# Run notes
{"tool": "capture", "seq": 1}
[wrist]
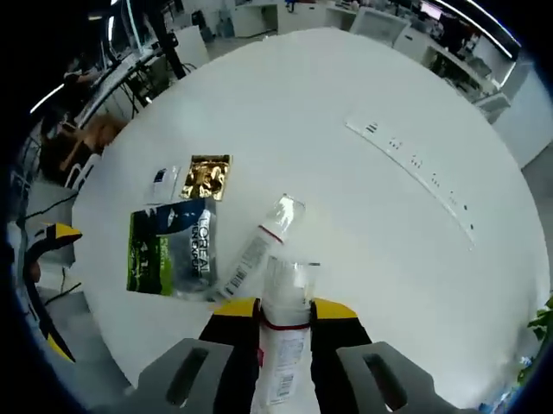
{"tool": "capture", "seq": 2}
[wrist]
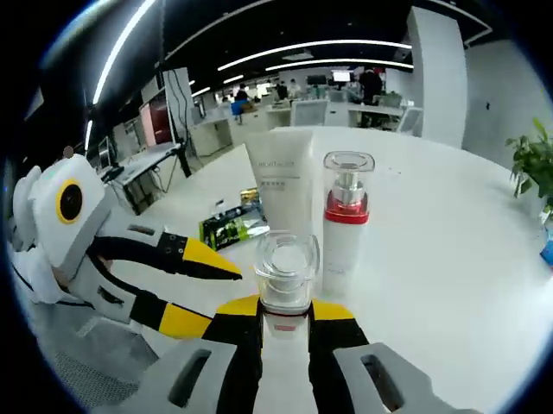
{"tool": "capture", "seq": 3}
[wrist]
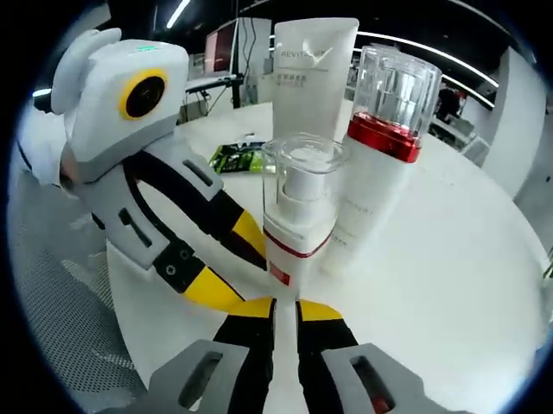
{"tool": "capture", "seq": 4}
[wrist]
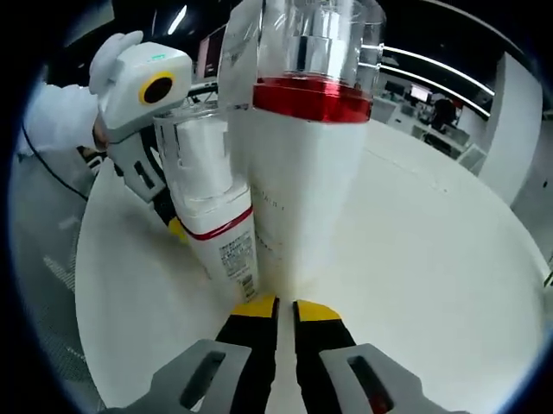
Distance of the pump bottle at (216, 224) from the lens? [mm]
58
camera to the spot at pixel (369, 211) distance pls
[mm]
208
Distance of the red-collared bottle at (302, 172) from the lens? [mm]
55
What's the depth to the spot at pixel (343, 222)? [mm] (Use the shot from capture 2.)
139
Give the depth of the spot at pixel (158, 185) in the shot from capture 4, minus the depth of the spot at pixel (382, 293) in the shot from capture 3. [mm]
-32
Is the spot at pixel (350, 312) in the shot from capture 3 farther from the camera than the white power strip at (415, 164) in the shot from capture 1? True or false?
false
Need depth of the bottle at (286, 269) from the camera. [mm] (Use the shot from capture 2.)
74
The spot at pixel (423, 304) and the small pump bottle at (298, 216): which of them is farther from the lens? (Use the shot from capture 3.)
spot at pixel (423, 304)
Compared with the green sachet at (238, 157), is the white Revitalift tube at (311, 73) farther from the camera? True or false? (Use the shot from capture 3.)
false
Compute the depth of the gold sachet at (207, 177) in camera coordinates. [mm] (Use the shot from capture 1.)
213
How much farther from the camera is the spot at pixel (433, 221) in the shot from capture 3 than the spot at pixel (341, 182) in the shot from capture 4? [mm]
149
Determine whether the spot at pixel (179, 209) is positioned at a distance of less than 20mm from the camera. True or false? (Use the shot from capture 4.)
false
